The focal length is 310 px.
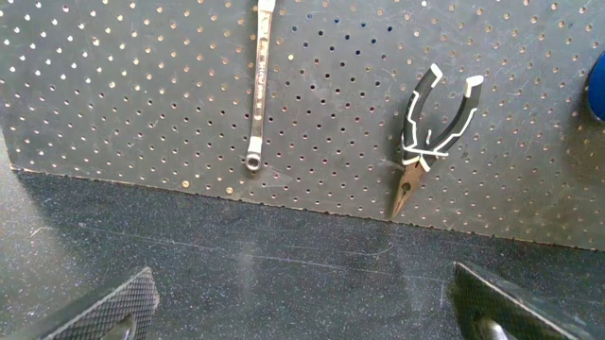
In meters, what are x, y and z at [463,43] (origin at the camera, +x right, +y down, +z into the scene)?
(0.161, -0.122, 0.292)

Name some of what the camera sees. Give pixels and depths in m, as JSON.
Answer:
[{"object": "grey perforated pegboard", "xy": [142, 94], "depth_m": 0.325}]

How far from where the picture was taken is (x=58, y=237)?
0.288m

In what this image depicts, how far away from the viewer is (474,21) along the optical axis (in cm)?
28.4

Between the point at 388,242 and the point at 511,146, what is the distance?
16.8cm

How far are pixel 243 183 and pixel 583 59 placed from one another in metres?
0.367

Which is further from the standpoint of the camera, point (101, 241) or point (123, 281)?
point (101, 241)

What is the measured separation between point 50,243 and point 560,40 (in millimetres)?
514

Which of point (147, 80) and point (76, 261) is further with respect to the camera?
point (147, 80)

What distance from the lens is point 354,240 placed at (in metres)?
0.335

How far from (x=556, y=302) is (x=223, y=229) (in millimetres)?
339

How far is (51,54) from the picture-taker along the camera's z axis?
312mm

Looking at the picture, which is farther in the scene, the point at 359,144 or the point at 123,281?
the point at 359,144

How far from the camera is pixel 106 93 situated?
32.6cm

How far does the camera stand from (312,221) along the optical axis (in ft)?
1.162

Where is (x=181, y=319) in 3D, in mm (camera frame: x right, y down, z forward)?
(-88, 115, 235)

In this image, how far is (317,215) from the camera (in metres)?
0.364

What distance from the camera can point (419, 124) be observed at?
0.324 m
